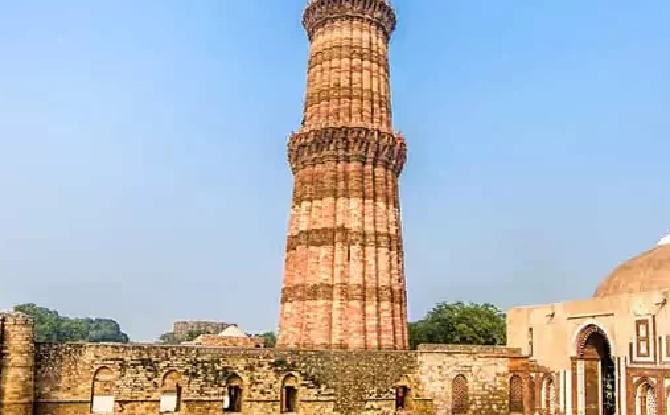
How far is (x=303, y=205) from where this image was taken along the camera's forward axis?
34.9m

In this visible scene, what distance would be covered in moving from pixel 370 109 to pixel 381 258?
6275 mm

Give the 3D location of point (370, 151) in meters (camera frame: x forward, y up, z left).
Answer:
(34.50, 2.28, -1.44)

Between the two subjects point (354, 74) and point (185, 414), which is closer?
point (185, 414)

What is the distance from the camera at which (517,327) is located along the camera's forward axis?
33.5m

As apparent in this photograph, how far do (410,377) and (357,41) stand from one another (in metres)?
14.2

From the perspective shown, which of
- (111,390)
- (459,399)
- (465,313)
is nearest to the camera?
(111,390)

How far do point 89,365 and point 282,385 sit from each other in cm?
627

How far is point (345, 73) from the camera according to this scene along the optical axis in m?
35.6

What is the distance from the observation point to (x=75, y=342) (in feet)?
88.4

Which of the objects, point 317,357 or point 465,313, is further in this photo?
point 465,313

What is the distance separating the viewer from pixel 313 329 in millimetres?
33403

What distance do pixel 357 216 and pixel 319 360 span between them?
692 centimetres

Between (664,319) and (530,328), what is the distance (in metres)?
6.96

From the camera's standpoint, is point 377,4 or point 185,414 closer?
point 185,414

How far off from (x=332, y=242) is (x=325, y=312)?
273 cm

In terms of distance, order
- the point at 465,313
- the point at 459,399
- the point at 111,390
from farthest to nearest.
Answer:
1. the point at 465,313
2. the point at 459,399
3. the point at 111,390

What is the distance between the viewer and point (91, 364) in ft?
85.9

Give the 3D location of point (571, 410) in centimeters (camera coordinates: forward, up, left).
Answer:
(3001, -694, -813)

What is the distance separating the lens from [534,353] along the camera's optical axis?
32.3 m

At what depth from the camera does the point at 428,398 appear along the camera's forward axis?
101 ft

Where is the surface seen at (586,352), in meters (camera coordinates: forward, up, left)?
(30.40, -5.03, -8.78)

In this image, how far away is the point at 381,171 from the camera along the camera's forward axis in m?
34.8
